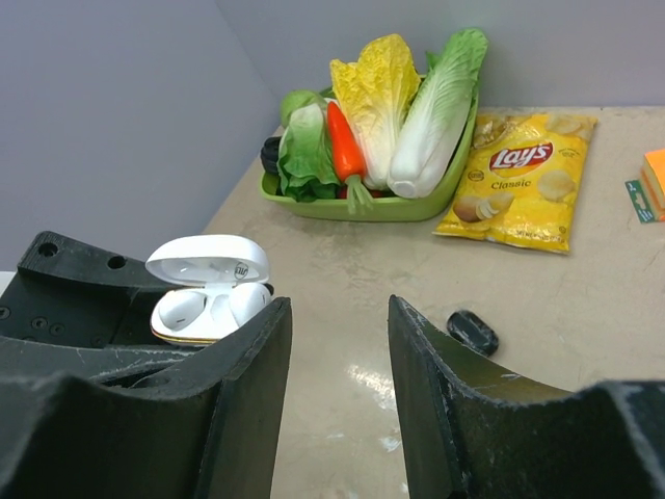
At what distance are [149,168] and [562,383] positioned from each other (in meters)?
0.742

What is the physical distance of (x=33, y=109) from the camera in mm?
606

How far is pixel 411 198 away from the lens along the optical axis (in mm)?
532

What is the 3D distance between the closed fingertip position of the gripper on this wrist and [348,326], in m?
0.429

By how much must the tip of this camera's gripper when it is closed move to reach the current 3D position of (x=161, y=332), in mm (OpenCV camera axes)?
(-68, 11, 7)

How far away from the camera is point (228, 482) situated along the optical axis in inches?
2.91

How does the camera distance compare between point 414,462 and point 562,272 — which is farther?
point 562,272

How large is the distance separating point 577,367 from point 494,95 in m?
0.458

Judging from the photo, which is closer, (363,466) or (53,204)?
(363,466)

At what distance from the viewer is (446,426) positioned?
0.068 metres

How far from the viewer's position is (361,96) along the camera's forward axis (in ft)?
1.850

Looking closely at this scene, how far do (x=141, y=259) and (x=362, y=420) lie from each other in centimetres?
53.6

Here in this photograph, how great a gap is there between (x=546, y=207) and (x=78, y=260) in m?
0.505

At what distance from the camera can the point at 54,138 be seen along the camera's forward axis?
2.077 feet

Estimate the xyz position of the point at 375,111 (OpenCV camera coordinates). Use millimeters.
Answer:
(48, -199, 563)

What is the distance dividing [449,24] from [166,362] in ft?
2.125

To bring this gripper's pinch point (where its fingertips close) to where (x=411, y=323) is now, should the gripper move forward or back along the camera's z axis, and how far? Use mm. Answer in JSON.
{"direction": "back", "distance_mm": 39}

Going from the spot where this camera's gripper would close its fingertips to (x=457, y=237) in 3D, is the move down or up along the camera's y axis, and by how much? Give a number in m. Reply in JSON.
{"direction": "up", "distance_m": 0.044}

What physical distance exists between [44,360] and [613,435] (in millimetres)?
197

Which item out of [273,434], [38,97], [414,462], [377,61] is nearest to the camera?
[414,462]

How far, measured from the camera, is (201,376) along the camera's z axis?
0.076 meters

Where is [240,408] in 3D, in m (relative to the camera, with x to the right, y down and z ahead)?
(-0.019, 0.030, 0.079)

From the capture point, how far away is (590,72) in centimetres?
57.1

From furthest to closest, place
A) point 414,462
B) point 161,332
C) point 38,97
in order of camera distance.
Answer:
point 38,97 > point 161,332 > point 414,462

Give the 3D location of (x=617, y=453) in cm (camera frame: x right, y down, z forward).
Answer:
(2.2, 1.5, 3.2)

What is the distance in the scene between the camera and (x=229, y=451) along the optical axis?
71 mm

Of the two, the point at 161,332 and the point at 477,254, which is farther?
the point at 477,254
